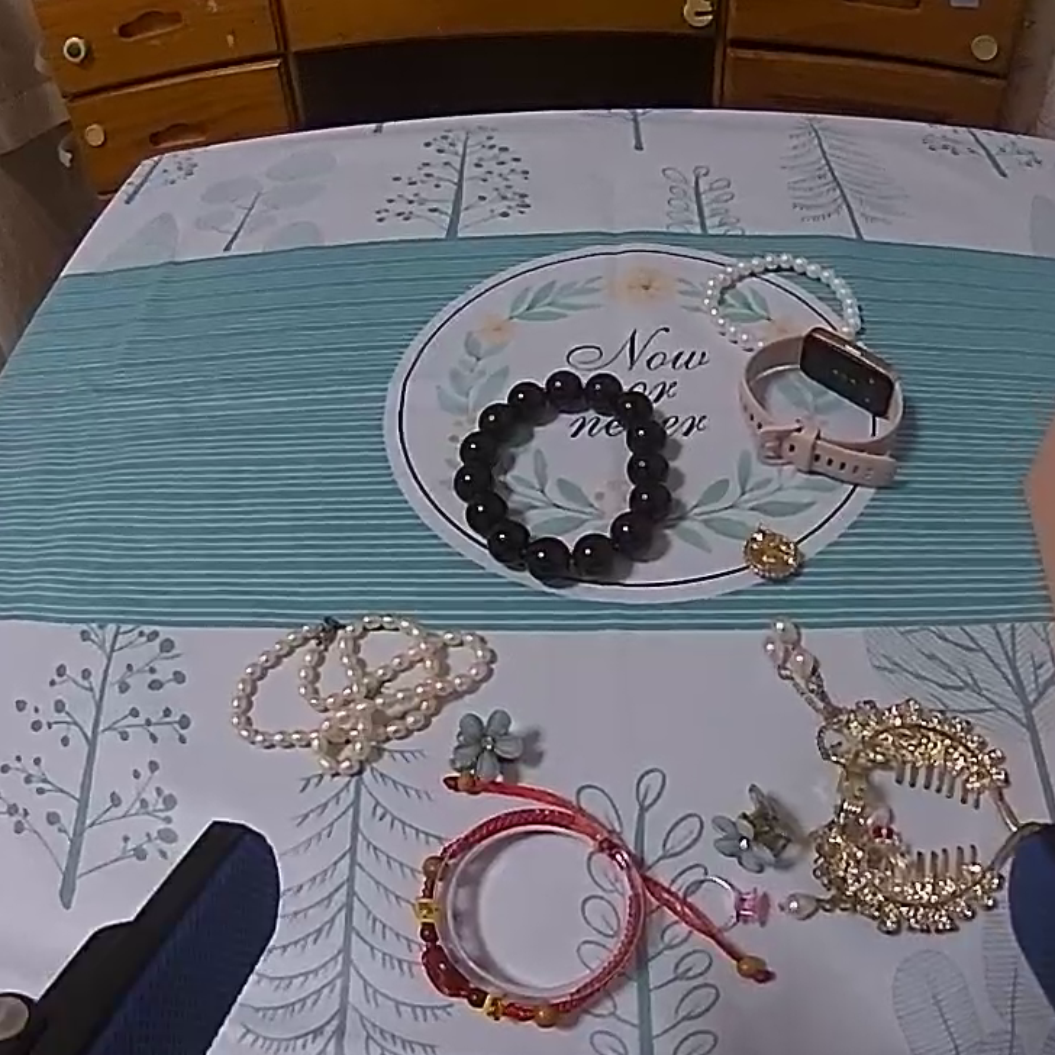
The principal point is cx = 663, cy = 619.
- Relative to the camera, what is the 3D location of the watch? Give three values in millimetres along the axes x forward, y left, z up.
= (351, -72, 82)
